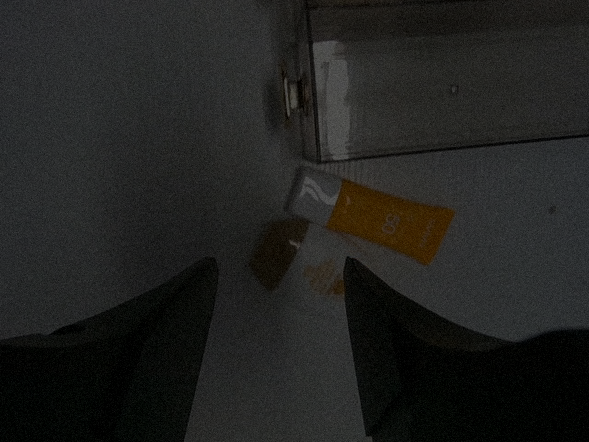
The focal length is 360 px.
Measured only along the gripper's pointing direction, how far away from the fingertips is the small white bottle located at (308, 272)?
4.8 cm.
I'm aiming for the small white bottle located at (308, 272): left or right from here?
Right.
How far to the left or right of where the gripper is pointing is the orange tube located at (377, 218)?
6.3 cm right.
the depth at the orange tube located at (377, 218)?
24.7 cm.
